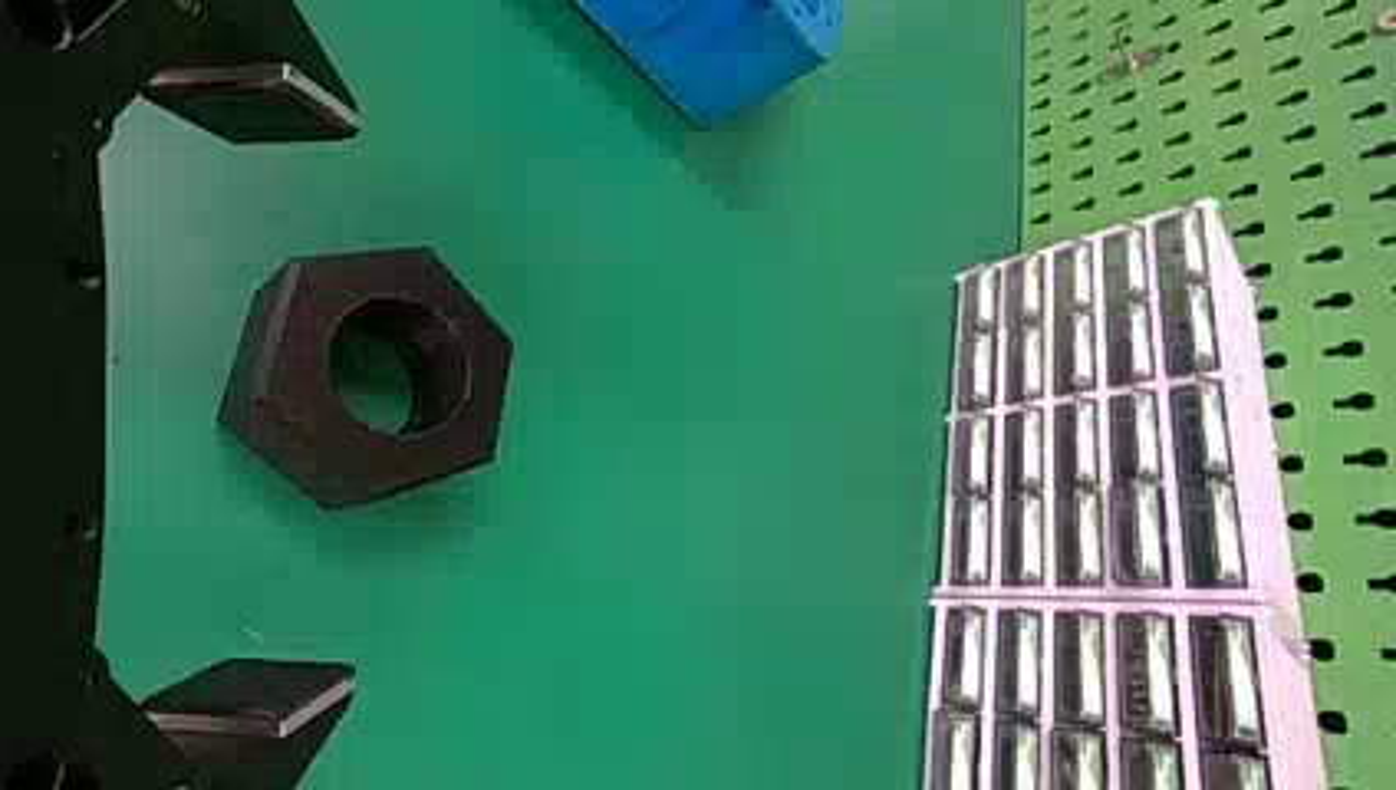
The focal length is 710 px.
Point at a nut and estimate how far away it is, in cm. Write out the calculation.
Position in the image: (390, 291)
Endpoints: (354, 253), (375, 499)
Size in pixels = √((375 - 354)² + (499 - 253)²) = 247 px
Real size ≈ 8.4 cm
Distance from the camera = focal length · real size / size in pixels = 710 · 8.4 / 247 = 24.1 cm
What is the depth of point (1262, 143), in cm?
72.1
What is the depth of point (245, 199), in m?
0.267
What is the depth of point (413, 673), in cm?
28.5
